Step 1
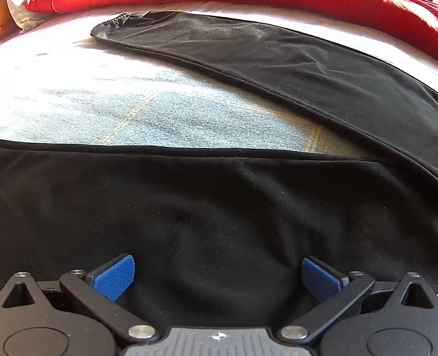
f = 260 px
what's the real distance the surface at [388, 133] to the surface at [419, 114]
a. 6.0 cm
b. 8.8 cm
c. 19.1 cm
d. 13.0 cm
b
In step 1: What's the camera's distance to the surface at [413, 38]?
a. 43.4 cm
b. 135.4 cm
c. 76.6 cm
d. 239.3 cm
a
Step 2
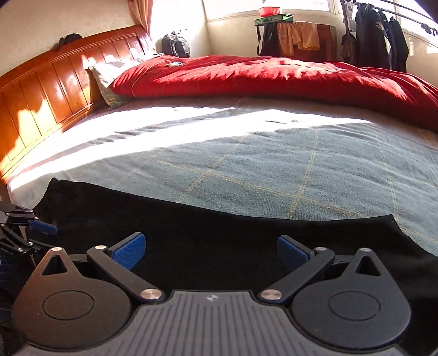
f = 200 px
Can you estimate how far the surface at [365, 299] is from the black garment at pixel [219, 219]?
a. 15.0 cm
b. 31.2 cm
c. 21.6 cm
c
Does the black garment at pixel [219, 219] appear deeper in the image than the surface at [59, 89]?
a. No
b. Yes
a
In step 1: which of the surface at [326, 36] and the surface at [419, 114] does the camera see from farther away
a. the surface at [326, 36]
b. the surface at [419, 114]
a
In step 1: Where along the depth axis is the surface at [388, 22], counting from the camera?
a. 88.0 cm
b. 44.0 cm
b
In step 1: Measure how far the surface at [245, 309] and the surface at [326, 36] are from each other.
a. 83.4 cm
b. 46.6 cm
b
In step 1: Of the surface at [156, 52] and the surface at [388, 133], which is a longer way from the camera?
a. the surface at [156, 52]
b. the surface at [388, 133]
a
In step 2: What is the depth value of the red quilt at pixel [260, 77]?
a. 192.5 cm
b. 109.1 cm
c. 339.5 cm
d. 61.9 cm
d
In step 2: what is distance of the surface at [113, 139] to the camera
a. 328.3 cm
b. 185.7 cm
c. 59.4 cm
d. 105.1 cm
c
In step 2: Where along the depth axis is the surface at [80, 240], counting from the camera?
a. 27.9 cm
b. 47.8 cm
a
